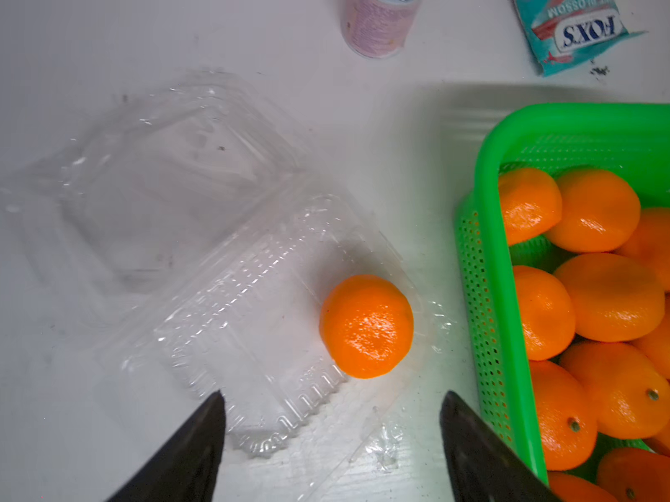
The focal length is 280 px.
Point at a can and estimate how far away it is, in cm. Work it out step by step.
Pixel: (379, 21)
Endpoints: (343, 29), (409, 29)
Apparent size = 409 − 343 = 66 px
Actual size ≈ 6.8 cm
Distance = focal length × actual size ÷ apparent size = 280 × 6.8 ÷ 66 = 28.8 cm
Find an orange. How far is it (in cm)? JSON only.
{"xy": [616, 293], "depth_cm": 22.7}
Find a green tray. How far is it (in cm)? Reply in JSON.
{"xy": [666, 145], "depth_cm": 25.0}
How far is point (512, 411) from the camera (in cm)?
17.5
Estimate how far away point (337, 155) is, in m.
0.29
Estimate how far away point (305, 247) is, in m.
0.27
